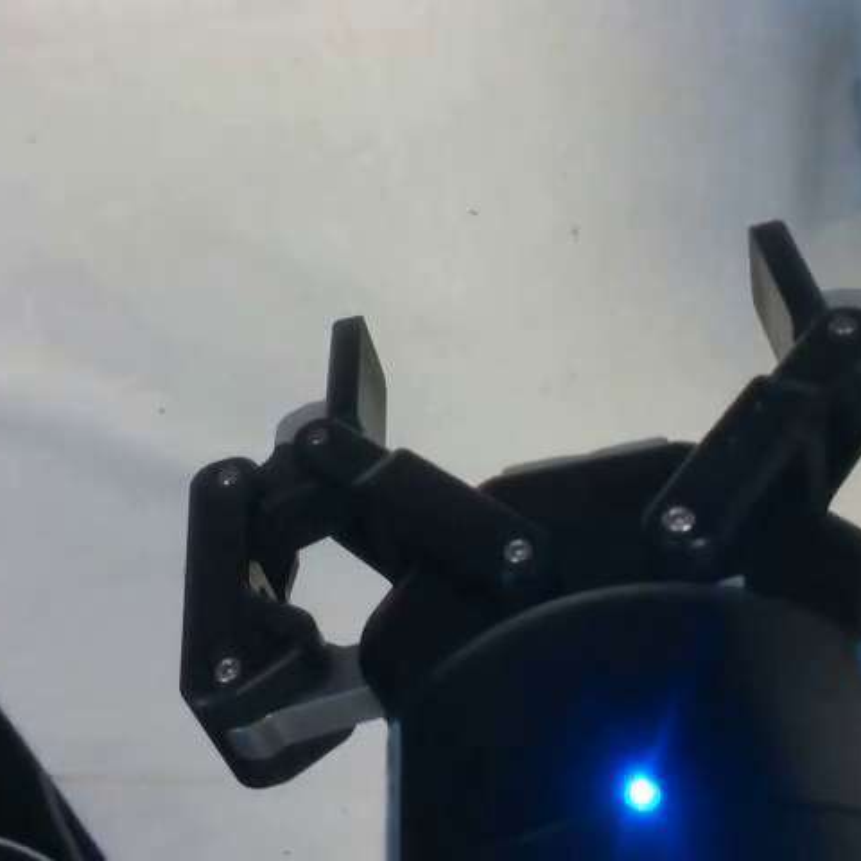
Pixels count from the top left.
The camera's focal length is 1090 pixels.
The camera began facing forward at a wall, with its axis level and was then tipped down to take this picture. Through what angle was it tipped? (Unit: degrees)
55
